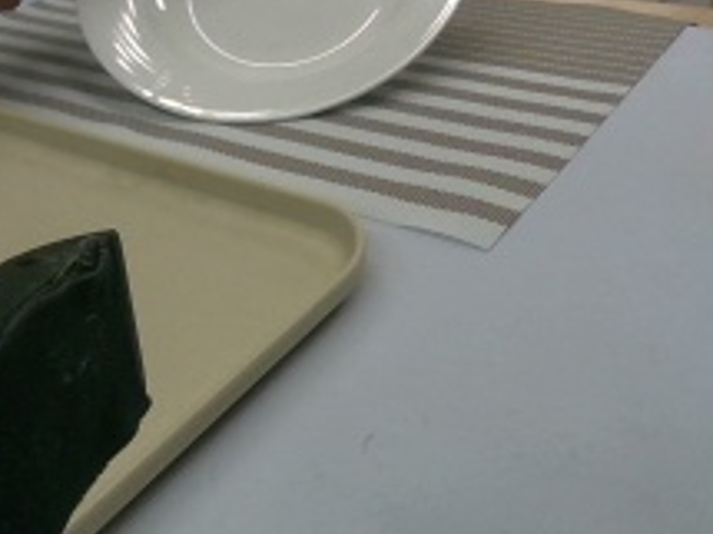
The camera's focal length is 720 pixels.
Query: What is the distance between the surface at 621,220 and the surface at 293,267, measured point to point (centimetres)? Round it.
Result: 12 cm
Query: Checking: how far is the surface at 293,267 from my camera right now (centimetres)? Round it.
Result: 25 cm
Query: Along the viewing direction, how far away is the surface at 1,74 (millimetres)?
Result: 447 mm
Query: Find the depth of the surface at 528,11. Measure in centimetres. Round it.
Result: 44 cm
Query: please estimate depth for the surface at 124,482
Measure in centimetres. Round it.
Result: 17 cm
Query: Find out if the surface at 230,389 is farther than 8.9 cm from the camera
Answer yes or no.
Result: yes
